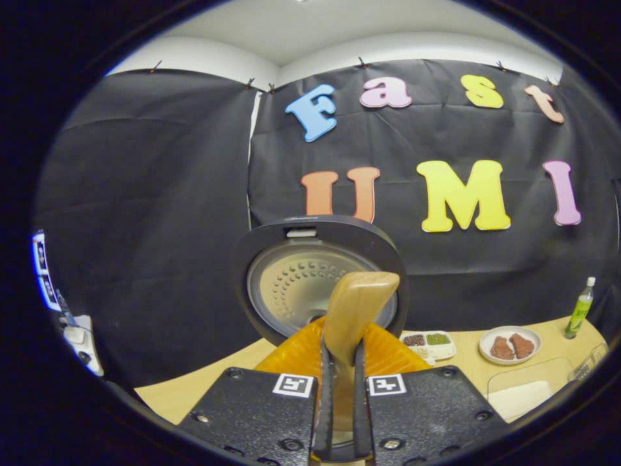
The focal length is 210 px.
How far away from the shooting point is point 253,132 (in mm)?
955

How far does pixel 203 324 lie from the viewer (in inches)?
26.58

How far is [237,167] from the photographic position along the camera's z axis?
0.866 meters

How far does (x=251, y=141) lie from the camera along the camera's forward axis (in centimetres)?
95.4

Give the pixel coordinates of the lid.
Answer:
[313,285]

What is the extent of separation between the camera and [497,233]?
0.536 meters

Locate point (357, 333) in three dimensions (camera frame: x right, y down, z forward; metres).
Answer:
(0.023, 0.060, 0.095)

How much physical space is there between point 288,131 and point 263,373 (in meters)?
1.027

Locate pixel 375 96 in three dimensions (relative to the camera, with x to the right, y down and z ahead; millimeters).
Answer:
(264, -702, 718)

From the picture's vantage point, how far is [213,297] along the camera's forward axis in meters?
0.734

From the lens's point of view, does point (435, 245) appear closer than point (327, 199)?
Yes

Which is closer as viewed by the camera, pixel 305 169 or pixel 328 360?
pixel 328 360

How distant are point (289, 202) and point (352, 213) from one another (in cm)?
26.5

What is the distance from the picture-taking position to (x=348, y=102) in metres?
0.773

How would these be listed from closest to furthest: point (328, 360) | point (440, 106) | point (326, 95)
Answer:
1. point (328, 360)
2. point (440, 106)
3. point (326, 95)

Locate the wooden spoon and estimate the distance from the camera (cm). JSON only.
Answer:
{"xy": [355, 310], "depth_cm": 9.5}

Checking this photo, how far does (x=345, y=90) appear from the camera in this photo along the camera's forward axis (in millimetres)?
778

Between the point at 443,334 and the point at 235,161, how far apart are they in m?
1.108

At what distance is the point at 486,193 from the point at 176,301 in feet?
4.069

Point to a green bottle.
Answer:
[579, 307]
